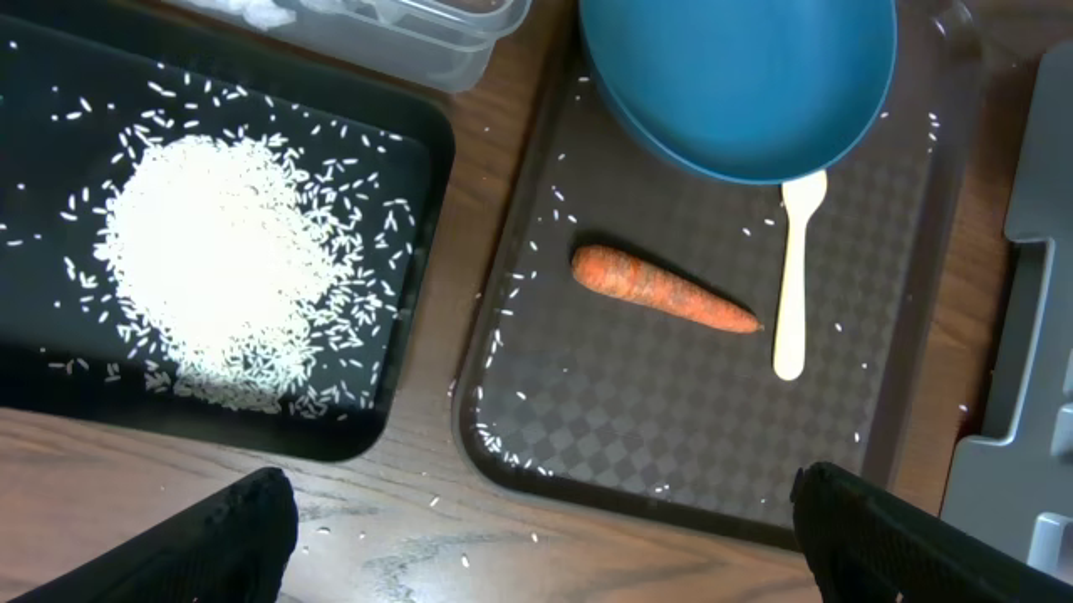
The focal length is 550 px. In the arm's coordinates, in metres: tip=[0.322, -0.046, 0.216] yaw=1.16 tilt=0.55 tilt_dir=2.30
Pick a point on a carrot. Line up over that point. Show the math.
Carrot: at (612, 273)
Going straight down, the gripper lands at: (441, 376)
Error right in the picture ≈ 0.093 m
Error up in the picture ≈ 0.059 m
Picture right, in the arm's axes = (cos(yaw), sin(yaw)) = (cos(1.16), sin(1.16)) = (0.399, 0.917)
Picture up, in the arm's axes = (-sin(yaw), cos(yaw)) = (-0.917, 0.399)
Move = error right × picture right + error up × picture up = 0.093 × (0.399, 0.917) + 0.059 × (-0.917, 0.399) = (-0.017, 0.109) m
New position = tip + move = (0.322, -0.046) + (-0.017, 0.109) = (0.305, 0.063) m
Distance to move = √((-0.017)² + 0.109²) = 0.110 m
Lined up already (within 0.02 m)? 0.110 ≥ 0.02, so no
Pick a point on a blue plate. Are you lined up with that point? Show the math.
Blue plate: at (743, 82)
Going straight down, the gripper lands at: (441, 376)
Error right in the picture ≈ 0.191 m
Error up in the picture ≈ 0.189 m
Picture right, in the arm's axes = (cos(yaw), sin(yaw)) = (cos(1.16), sin(1.16)) = (0.399, 0.917)
Picture up, in the arm's axes = (-sin(yaw), cos(yaw)) = (-0.917, 0.399)
Move = error right × picture right + error up × picture up = 0.191 × (0.399, 0.917) + 0.189 × (-0.917, 0.399) = (-0.097, 0.251) m
New position = tip + move = (0.322, -0.046) + (-0.097, 0.251) = (0.225, 0.205) m
Distance to move = √((-0.097)² + 0.251²) = 0.269 m
Lined up (within 0.02 m)? 0.269 ≥ 0.02, so no
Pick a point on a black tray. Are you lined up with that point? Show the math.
Black tray: at (88, 49)
Going straight down, the gripper lands at: (441, 376)
Error right in the picture ≈ -0.180 m
Error up in the picture ≈ 0.168 m
Picture right, in the arm's axes = (cos(yaw), sin(yaw)) = (cos(1.16), sin(1.16)) = (0.399, 0.917)
Picture up, in the arm's axes = (-sin(yaw), cos(yaw)) = (-0.917, 0.399)
Move = error right × picture right + error up × picture up = -0.180 × (0.399, 0.917) + 0.168 × (-0.917, 0.399) = (-0.226, -0.098) m
New position = tip + move = (0.322, -0.046) + (-0.226, -0.098) = (0.096, -0.144) m
Distance to move = √((-0.226)² + (-0.098)²) = 0.246 m
Lined up (within 0.02 m)? 0.246 ≥ 0.02, so no
